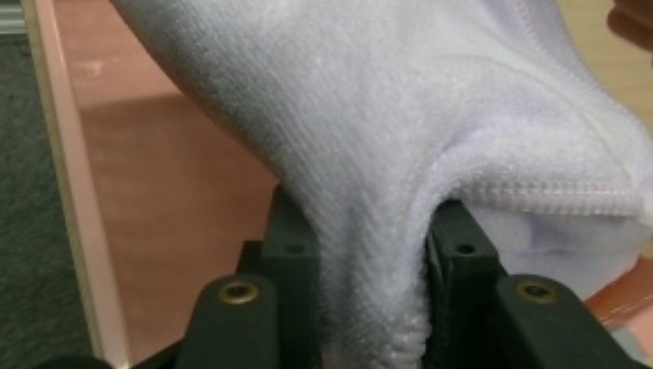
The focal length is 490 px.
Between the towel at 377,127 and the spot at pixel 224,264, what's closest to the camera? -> towel at 377,127
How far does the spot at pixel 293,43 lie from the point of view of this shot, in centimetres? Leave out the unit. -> 8.7
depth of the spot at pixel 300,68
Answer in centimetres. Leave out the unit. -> 8.6
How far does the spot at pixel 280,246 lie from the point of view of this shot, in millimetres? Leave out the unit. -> 80
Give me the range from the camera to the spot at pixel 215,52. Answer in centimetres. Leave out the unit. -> 8.9
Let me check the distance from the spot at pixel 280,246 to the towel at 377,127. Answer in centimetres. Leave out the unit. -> 2.6
